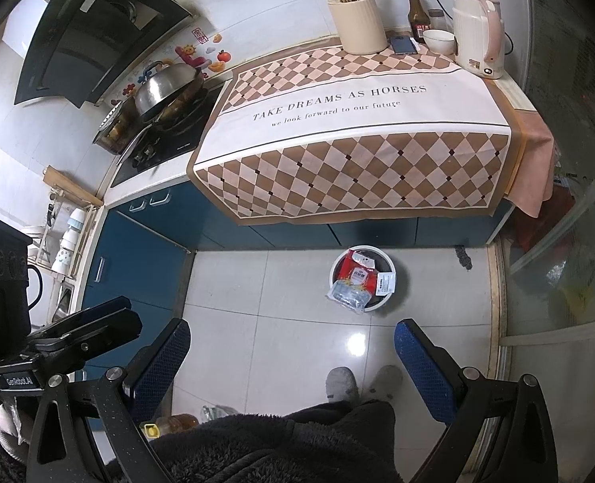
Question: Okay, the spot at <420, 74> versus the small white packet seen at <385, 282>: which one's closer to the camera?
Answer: the spot at <420, 74>

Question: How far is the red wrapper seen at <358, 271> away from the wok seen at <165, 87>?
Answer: approximately 97.4 cm

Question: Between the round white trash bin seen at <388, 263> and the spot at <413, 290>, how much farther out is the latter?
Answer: approximately 14.5 cm

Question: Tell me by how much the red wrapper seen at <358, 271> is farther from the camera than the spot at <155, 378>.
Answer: approximately 82.9 cm

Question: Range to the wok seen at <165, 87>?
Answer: approximately 63.8 cm

